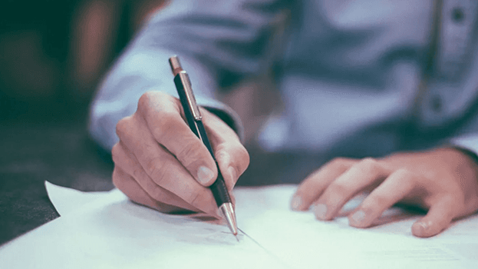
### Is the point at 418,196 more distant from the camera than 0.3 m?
Yes.

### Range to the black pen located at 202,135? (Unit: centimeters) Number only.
34.7

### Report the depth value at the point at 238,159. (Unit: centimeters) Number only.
35.4

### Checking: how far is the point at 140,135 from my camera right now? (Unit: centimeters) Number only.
35.2

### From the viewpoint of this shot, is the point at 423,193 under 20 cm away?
No.

